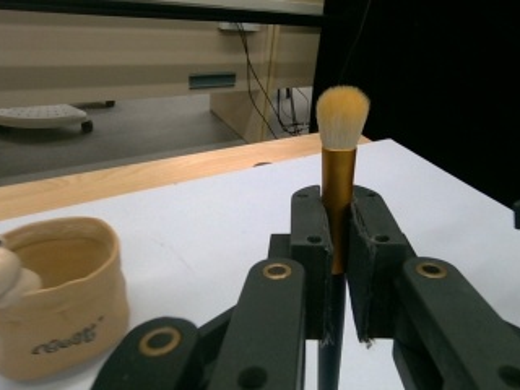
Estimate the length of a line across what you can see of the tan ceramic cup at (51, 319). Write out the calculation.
True size ≈ 9.6 cm
Edges: (24, 227), (66, 369)
Size in the image = √((66 - 24)² + (369 - 227)²) = 148 px
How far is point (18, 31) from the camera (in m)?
1.049
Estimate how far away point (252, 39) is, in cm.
147.7
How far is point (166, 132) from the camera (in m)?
1.799
